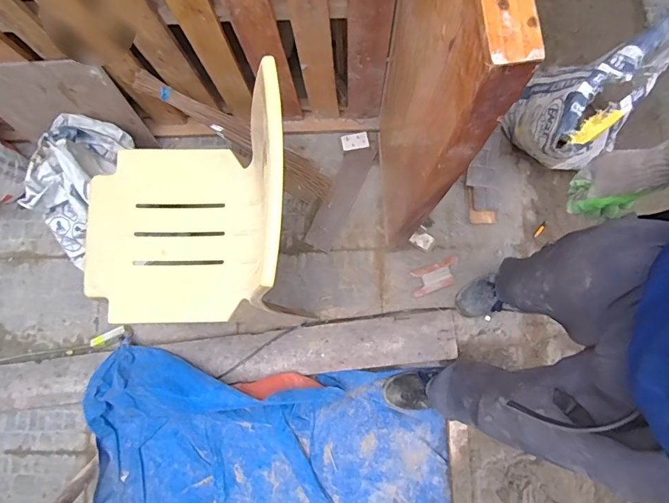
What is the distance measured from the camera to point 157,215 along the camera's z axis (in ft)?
3.042

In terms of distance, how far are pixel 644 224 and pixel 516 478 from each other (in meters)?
0.910

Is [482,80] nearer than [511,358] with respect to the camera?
Yes

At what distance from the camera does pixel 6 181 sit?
49.07 inches

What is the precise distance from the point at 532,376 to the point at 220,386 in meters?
0.763

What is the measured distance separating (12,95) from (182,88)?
0.438 metres

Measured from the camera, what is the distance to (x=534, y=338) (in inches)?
49.74

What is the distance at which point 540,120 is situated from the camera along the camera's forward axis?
1.043 meters

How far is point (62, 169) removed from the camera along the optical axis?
105.3 centimetres

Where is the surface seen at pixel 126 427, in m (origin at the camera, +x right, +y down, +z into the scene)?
(-0.607, 0.512, 1.210)

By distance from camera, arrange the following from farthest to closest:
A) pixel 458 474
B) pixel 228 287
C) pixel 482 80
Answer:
pixel 458 474 → pixel 228 287 → pixel 482 80

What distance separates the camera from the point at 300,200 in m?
1.280

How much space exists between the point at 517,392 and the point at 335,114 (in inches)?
37.55

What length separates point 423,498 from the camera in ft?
3.851

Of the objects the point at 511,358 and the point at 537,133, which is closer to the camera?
the point at 537,133

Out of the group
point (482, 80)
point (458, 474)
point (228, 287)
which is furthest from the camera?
point (458, 474)

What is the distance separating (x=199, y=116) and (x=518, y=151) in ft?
3.161

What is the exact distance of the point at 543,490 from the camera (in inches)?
45.47

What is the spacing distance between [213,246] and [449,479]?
917mm

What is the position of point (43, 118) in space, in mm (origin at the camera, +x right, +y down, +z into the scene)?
(-831, -380, 1181)

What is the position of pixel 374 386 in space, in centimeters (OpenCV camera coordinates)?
(11.8, 39.8, 123.7)

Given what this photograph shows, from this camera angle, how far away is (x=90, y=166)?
111.3cm

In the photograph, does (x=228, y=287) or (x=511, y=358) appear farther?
(x=511, y=358)
